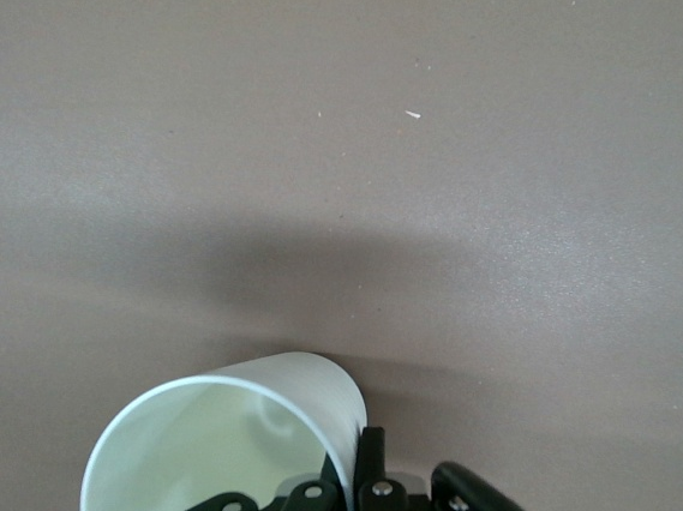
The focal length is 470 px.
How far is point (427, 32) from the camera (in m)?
0.194
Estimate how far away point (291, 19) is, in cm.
19.7
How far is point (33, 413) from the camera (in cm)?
21.1
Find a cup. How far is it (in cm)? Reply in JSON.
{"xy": [244, 427], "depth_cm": 21.0}
